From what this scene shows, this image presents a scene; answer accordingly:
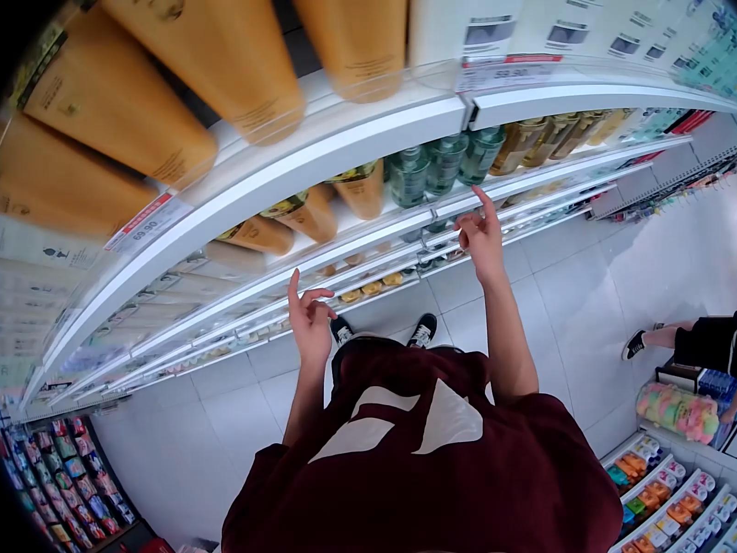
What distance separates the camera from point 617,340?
49.32 inches

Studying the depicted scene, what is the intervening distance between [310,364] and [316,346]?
0.031 m

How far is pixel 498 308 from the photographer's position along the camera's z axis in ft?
1.354

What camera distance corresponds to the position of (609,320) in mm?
1270

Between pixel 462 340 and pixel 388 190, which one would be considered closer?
pixel 388 190

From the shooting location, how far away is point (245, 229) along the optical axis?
0.362 m

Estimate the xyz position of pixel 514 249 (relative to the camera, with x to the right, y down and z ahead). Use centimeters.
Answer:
(81.0, -15.2, 141.7)

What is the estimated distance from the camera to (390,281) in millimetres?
1213

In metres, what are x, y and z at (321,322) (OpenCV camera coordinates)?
(-0.074, 0.071, 0.431)

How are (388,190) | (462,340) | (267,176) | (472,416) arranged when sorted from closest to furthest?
1. (267,176)
2. (472,416)
3. (388,190)
4. (462,340)

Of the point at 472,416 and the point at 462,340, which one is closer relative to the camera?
the point at 472,416

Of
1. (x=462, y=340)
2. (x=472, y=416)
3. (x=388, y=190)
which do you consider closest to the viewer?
(x=472, y=416)

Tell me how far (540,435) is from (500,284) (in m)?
0.239

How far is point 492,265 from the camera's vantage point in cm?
40.5

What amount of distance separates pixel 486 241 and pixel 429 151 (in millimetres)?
161

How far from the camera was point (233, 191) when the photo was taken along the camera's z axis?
0.673ft

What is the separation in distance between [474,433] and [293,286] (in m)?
0.346

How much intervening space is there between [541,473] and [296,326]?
0.389 metres

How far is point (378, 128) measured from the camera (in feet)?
0.639

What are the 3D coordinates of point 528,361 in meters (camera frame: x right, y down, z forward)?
(0.258, 0.140, 0.392)

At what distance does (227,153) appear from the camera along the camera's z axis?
20.8cm

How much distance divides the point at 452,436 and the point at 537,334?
146.7 centimetres
